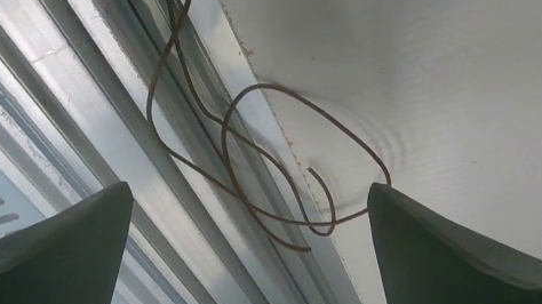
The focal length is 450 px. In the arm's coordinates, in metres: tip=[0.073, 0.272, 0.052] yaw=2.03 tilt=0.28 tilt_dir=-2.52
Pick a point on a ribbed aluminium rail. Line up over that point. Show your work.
Ribbed aluminium rail: pixel (54, 81)
Spot straight below the gripper: (251, 126)
Offset right in the image: about -0.078 m
Offset up in the image: about 0.021 m
Image right, in the arm's axes = (cos(yaw), sin(yaw)) = (cos(2.03), sin(2.03)) = (-0.443, 0.896)
Image up, in the arm's axes = (-sin(yaw), cos(yaw)) = (-0.896, -0.443)
Move = offset right * image right + offset up * image up = -0.078 * (-0.443, 0.896) + 0.021 * (-0.896, -0.443) = (0.016, -0.079) m
Target = tip + move = (0.073, 0.272) + (0.016, -0.079) = (0.089, 0.193) m
Distance to move = sqrt(0.016^2 + (-0.079)^2) = 0.081 m
Lined up before moving (within 0.02 m)? 0.081 >= 0.02, so no
